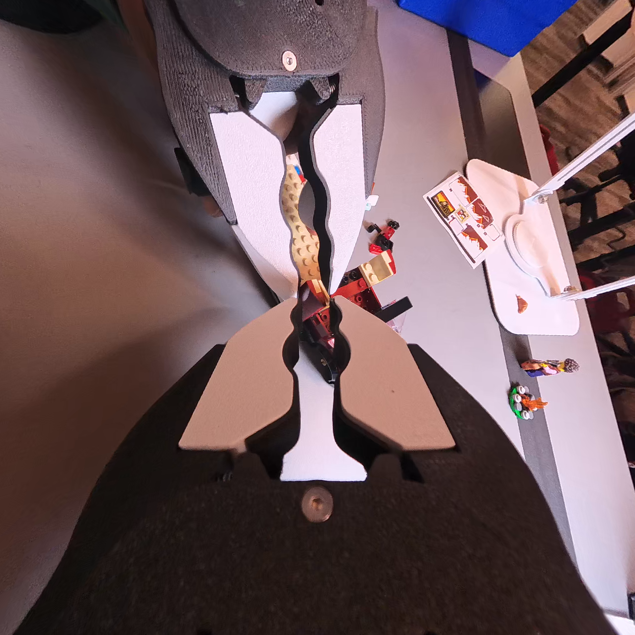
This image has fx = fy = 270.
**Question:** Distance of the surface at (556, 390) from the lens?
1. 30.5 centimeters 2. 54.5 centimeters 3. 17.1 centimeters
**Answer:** 1. 30.5 centimeters

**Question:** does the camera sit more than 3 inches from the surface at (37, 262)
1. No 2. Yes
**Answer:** 2. Yes

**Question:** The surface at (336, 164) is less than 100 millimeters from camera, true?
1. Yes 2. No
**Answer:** 2. No

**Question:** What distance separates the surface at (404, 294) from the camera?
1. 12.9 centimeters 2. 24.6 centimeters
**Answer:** 2. 24.6 centimeters

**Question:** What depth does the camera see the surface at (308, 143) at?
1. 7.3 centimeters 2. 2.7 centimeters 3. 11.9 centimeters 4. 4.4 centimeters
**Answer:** 3. 11.9 centimeters

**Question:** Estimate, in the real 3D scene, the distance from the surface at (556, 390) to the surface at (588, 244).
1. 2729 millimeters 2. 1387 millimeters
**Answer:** 1. 2729 millimeters

